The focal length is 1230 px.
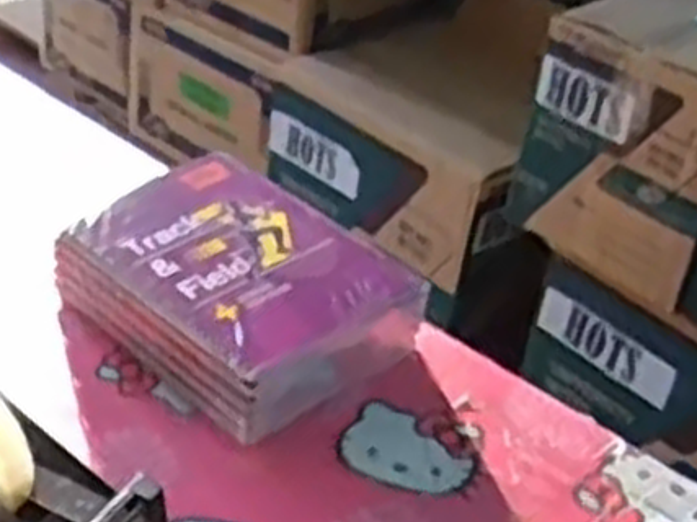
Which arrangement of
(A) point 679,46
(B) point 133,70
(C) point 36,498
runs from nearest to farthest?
(C) point 36,498, (A) point 679,46, (B) point 133,70

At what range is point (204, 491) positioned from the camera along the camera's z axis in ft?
2.267

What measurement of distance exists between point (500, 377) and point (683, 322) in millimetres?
783

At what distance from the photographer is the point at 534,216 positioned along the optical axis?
164.6 centimetres

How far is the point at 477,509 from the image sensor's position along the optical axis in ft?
2.337

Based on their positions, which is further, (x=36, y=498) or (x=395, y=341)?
(x=395, y=341)

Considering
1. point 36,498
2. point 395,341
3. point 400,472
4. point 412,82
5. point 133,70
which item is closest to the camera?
point 36,498

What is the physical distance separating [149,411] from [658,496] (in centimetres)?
30.0

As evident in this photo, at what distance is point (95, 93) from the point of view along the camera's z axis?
2425 millimetres

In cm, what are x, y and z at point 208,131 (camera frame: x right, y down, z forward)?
(-25.5, -23.5, 221.4)

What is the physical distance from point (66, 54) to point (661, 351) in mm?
1400

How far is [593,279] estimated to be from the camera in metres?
1.623

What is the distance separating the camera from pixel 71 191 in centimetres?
91.2

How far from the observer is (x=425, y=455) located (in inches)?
29.01

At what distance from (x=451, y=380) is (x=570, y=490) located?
0.110 metres

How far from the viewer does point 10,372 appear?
769mm

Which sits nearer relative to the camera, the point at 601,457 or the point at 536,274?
the point at 601,457

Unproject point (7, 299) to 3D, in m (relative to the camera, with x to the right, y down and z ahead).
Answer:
(-0.232, 0.026, 0.818)

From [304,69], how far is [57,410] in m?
1.274

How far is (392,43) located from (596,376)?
671 millimetres

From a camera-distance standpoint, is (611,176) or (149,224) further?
(611,176)

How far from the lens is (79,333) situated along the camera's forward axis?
0.789m

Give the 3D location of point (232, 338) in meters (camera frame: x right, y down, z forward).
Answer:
(-0.068, 0.046, 0.719)
